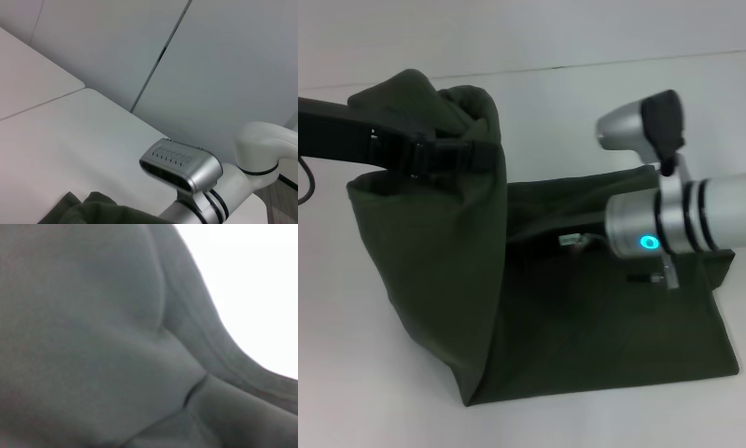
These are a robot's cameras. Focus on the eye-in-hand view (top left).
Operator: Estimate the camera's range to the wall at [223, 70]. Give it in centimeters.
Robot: around 74.7 cm
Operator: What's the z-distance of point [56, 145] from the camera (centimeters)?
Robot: around 55.0 cm
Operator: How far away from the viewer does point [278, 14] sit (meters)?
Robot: around 0.671 m
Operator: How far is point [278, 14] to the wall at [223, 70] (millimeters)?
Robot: around 177 mm
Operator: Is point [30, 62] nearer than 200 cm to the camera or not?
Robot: yes
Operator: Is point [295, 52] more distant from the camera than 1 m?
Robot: no
